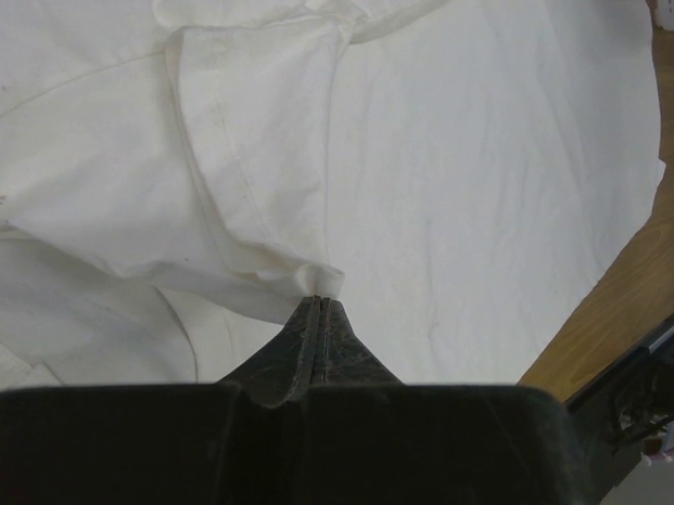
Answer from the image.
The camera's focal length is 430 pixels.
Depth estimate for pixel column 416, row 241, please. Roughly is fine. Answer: ~30 cm
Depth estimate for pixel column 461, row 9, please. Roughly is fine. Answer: ~32 cm
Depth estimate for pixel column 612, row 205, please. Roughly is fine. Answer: ~46 cm
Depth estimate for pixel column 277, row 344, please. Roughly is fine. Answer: ~10 cm
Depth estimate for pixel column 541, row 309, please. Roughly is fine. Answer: ~39 cm
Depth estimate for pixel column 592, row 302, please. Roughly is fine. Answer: ~44 cm
